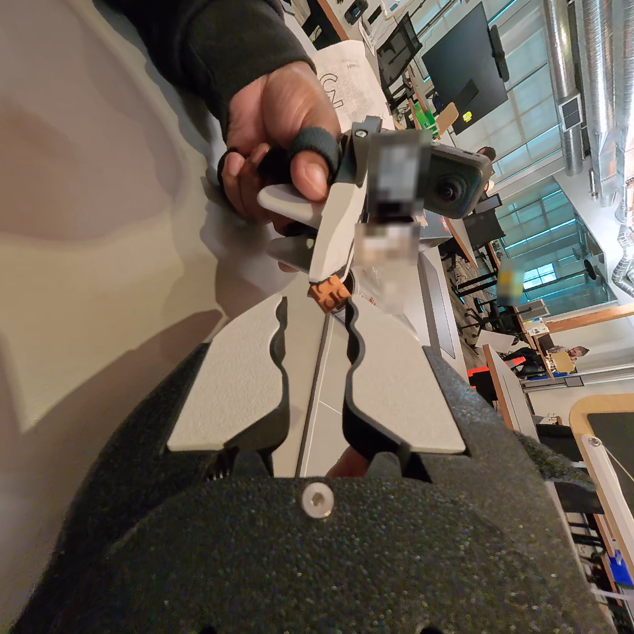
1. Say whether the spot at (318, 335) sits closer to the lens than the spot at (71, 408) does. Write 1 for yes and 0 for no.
0
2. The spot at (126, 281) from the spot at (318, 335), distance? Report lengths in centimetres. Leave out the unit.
15.9
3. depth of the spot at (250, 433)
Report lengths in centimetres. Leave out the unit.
6.6
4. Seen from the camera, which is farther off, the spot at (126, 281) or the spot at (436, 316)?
spot at (436, 316)
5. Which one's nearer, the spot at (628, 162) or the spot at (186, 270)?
spot at (186, 270)
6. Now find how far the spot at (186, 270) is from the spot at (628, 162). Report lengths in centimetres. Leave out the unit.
701.4
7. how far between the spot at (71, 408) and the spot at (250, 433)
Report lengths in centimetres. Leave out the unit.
10.7
